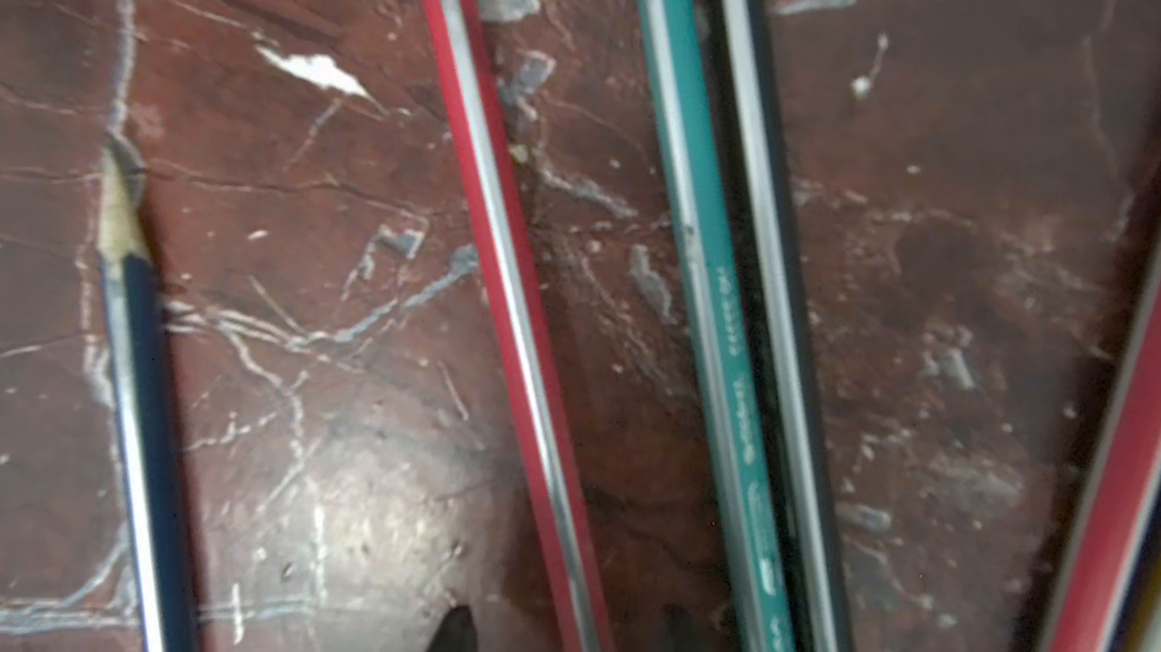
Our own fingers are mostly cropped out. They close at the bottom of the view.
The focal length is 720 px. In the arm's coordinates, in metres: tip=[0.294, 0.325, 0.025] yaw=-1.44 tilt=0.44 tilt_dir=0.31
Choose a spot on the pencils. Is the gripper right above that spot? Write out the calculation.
Pencils: at (479, 163)
Where the gripper would land: (569, 615)
Gap right in the picture ≈ -0.013 m
Gap up in the picture ≈ 0.060 m
Picture right, in the arm's axes = (cos(yaw), sin(yaw)) = (cos(-1.44), sin(-1.44)) = (0.130, -0.991)
Picture up, in the arm's axes = (-sin(yaw), cos(yaw)) = (0.991, 0.130)
Move = gap right · picture right + gap up · picture up = -0.013 · (0.130, -0.991) + 0.060 · (0.991, 0.130) = (0.058, 0.021) m
Goal = tip + move = (0.294, 0.325) + (0.058, 0.021) = (0.352, 0.346) m
Length of the move = √(0.058² + 0.021²) = 0.062 m
Lined up (within 0.02 m)? 0.062 ≥ 0.02, so no
